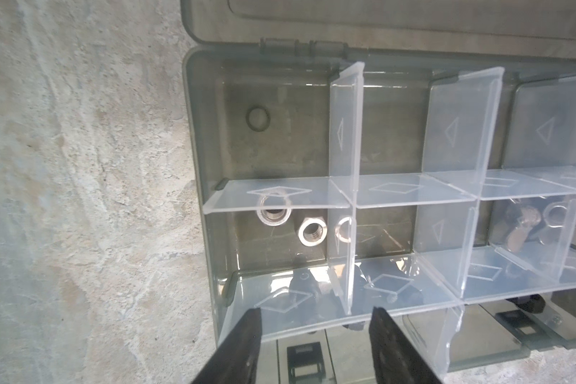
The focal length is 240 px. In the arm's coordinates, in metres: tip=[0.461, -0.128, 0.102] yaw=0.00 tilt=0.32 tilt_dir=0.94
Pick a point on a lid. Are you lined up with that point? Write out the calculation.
Lid: pixel (540, 4)
Where the gripper would land: (291, 229)
Offset right in the picture ≈ 0.180 m
Offset up in the picture ≈ 0.150 m
Picture right, in the arm's axes = (cos(yaw), sin(yaw)) = (cos(0.00), sin(0.00)) = (1.000, 0.000)
Picture up, in the arm's axes = (-sin(yaw), cos(yaw)) = (0.000, 1.000)
Move = offset right × picture right + offset up × picture up = 0.180 × (1.000, 0.000) + 0.150 × (0.000, 1.000) = (0.180, 0.150) m
Goal = tip + move = (0.461, -0.128) + (0.180, 0.150) = (0.641, 0.022) m
Length of the move = √(0.180² + 0.150²) = 0.234 m
Lined up (within 0.02 m)? 0.234 ≥ 0.02, so no
